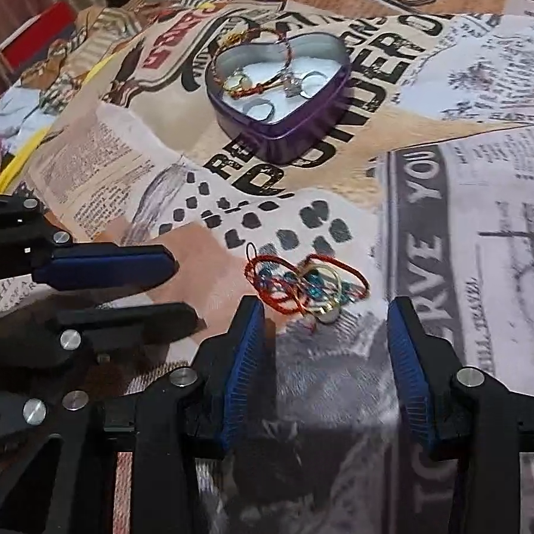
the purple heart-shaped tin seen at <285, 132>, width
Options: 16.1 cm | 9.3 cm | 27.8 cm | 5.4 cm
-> 9.3 cm
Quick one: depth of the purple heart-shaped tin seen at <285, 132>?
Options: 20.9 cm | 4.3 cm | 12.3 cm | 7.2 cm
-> 20.9 cm
